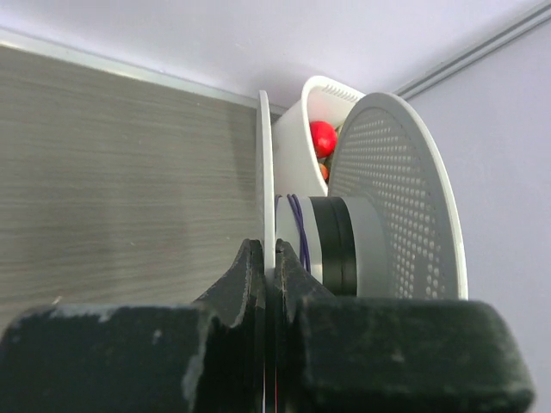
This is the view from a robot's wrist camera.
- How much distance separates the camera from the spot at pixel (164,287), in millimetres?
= 459
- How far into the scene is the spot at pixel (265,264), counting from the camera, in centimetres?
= 11.0
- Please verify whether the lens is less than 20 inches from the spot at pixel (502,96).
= no
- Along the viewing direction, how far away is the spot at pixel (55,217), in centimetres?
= 39.9
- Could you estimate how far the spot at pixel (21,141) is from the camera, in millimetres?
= 399
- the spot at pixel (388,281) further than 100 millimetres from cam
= yes
